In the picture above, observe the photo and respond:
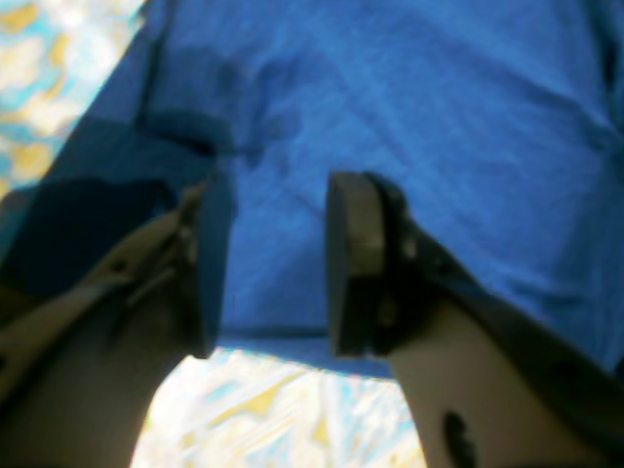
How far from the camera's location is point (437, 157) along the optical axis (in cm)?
28.4

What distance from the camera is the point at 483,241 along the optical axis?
1.076ft

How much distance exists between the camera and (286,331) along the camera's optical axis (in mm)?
216

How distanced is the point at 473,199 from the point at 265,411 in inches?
8.02

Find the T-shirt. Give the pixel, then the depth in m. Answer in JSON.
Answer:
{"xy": [413, 96], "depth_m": 0.265}

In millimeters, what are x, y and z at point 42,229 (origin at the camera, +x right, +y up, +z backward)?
(-92, 1, -145)

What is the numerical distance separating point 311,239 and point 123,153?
0.098 m

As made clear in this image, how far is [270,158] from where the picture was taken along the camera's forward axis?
0.664 feet

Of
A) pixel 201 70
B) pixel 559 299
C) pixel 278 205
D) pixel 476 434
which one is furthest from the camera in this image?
pixel 559 299

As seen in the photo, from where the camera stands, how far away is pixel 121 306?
7.5cm

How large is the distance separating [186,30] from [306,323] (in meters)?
0.146

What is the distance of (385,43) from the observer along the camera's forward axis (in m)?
0.245

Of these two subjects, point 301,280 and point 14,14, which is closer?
point 14,14

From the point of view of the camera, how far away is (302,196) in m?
0.216

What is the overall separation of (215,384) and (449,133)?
212 mm

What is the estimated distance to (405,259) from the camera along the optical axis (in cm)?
8.8

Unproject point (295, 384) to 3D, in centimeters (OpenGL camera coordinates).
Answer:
(-0.9, -7.7, -22.2)

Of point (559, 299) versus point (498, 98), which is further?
point (559, 299)
